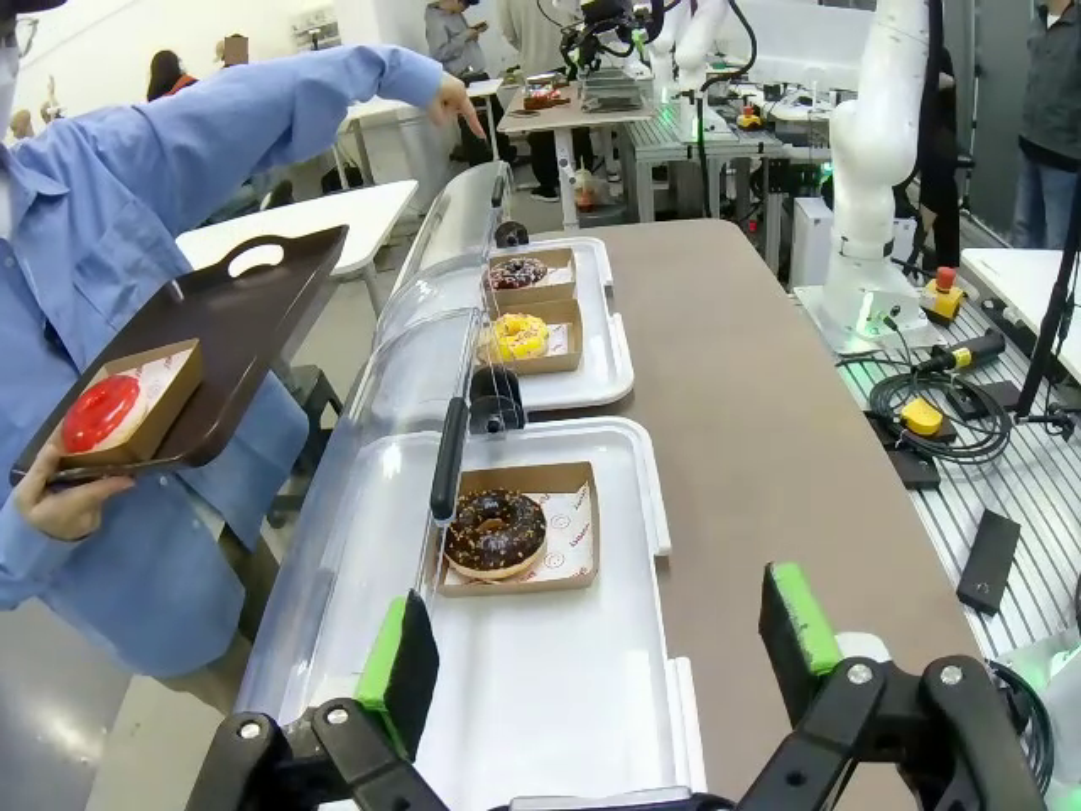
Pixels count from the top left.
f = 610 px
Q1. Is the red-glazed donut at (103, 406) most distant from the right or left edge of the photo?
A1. right

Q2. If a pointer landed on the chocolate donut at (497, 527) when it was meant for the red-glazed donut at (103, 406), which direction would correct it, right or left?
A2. left

